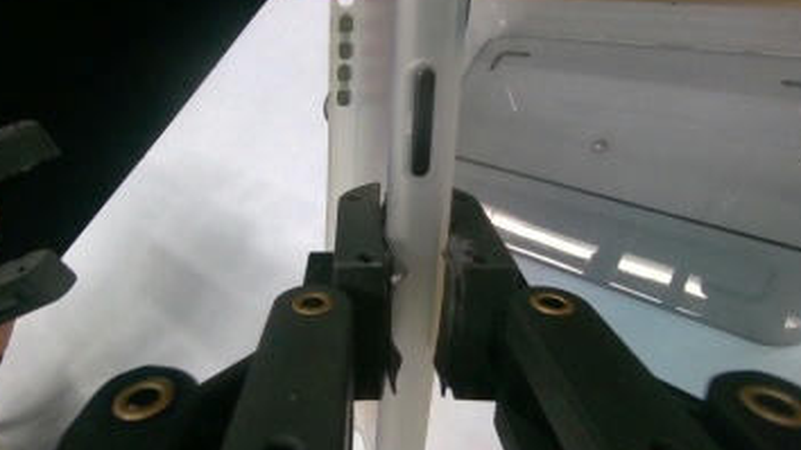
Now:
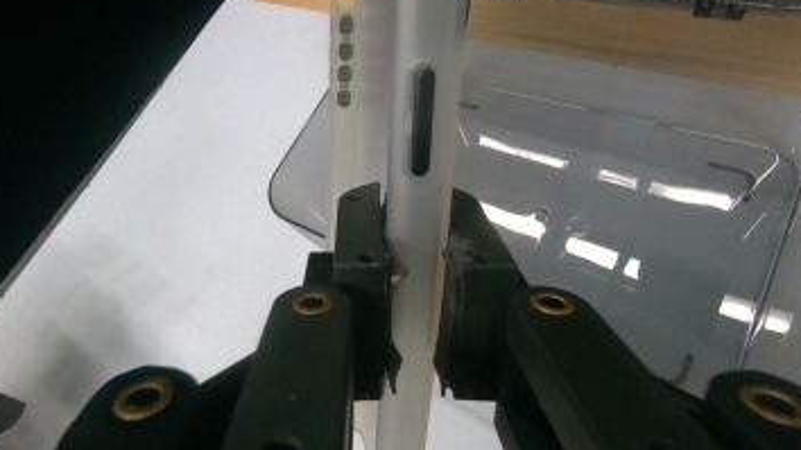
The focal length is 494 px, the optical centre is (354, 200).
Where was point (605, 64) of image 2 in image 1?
[661, 3]
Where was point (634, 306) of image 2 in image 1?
[705, 225]
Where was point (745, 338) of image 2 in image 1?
out of view
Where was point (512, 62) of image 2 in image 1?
[563, 11]
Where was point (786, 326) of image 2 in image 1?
out of view
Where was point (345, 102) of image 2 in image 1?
moved
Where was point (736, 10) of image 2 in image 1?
out of view
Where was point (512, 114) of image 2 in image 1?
[564, 57]
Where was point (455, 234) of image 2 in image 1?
on the gripper
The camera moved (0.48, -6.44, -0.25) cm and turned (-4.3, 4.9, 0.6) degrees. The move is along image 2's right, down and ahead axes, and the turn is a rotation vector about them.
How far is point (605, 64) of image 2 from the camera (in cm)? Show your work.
In image 1: (661, 3)
Lens distortion: small
Corrected for the turn = (661, 3) rotated by (4.3, -4.9, -0.6) degrees = (612, -34)
Shift in y = -34 - 64 = -98 px
Pixels from centre = -34 - 200 = -234 px
Depth = (focal length * move down - pixels from centre * move ahead) / shift = (494 * (-6.44) - (-234) * (-0.25)) / (-98) = (-3181.36 - 58.5) / (-98) = -3239.86 / (-98) = 33.1 cm
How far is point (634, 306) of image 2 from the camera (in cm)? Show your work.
In image 1: (705, 225)
Lens distortion: small
Corrected for the turn = (705, 225) rotated by (4.3, -4.9, -0.6) degrees = (645, 184)
Shift in y = 184 - 306 = -122 px
Pixels from centre = 184 - 200 = -16 px
Depth = (focal length * move down - pixels from centre * move ahead) / shift = (494 * (-6.44) - (-16) * (-0.25)) / (-122) = (-3181.36 - 4) / (-122) = -3185.36 / (-122) = 26.1 cm
